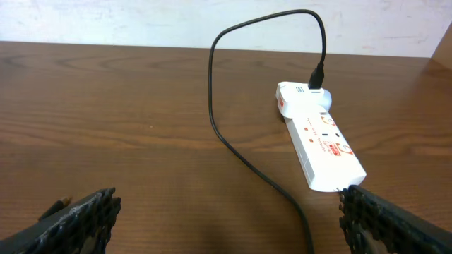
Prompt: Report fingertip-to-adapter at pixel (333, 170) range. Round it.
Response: Looks like 18 cm.

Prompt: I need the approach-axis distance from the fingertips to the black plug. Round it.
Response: Approx. 23 cm.

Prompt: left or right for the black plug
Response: Right, I think.

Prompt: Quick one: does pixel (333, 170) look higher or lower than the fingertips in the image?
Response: Pixel (333, 170) is higher in the image.

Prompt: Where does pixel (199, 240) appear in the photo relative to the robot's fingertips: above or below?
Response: Pixel (199, 240) appears below the robot's fingertips in the photo.

